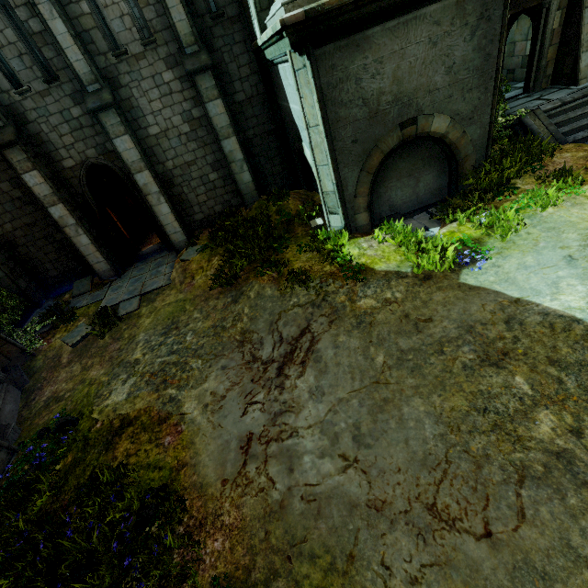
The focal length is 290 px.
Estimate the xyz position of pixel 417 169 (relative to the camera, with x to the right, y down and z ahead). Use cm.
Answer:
(347, -350, 826)

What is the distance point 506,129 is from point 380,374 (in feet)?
30.1

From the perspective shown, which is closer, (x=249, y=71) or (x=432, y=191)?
(x=432, y=191)

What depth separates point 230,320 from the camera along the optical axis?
7648 mm

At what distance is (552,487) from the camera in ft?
11.6

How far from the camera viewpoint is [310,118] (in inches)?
265

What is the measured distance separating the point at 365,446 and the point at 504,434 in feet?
6.29

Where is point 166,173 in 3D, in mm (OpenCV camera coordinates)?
(-4771, -4530, 11023)

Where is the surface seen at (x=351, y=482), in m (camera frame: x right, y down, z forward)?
(0.81, 2.67, 4.16)

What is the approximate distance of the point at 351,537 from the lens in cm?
371

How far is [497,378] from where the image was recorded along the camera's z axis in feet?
15.1

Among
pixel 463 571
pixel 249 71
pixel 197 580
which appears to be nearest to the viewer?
pixel 463 571

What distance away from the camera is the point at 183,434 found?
18.2 ft

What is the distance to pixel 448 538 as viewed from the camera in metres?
3.45

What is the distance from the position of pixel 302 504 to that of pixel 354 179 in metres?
7.09

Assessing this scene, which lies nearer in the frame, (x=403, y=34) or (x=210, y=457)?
(x=210, y=457)

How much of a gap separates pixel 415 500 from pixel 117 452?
17.5 ft

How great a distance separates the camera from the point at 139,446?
564 cm

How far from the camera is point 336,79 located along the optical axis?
20.8ft

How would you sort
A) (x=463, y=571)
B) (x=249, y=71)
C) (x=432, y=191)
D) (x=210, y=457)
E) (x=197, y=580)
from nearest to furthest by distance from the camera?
(x=463, y=571)
(x=197, y=580)
(x=210, y=457)
(x=432, y=191)
(x=249, y=71)

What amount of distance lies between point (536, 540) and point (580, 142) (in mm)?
10926

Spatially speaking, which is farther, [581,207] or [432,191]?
[432,191]

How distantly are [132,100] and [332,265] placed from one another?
8.76 metres
